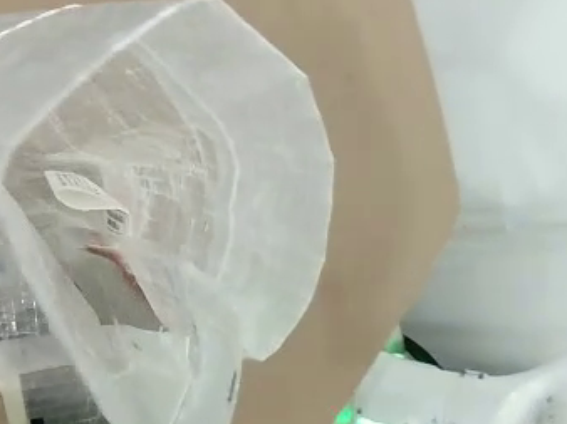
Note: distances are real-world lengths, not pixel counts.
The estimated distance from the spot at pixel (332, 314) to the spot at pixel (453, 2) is 959 millimeters.
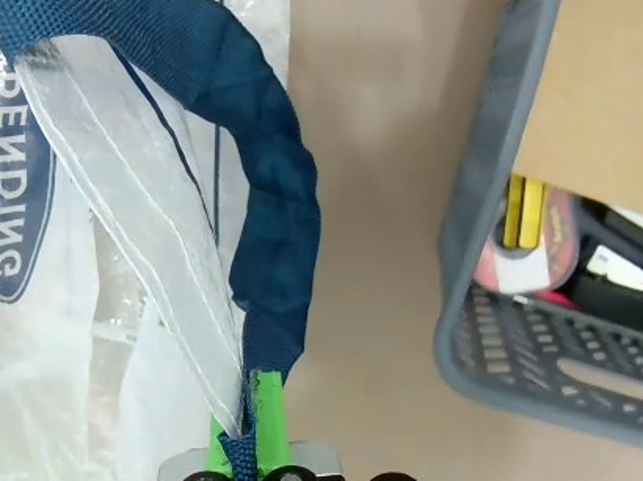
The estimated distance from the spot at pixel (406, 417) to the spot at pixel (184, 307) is 267 millimeters.
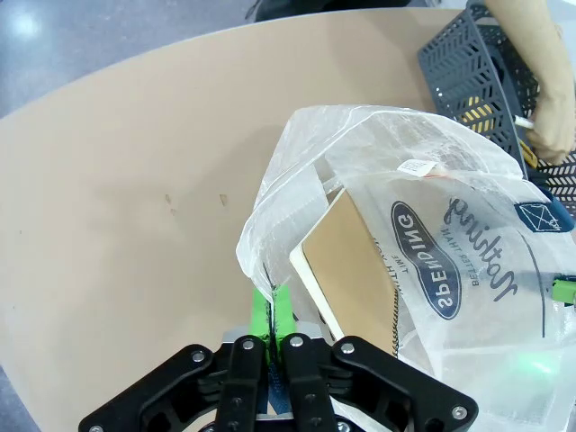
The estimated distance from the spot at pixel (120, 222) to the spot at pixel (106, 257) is 41 millimeters.
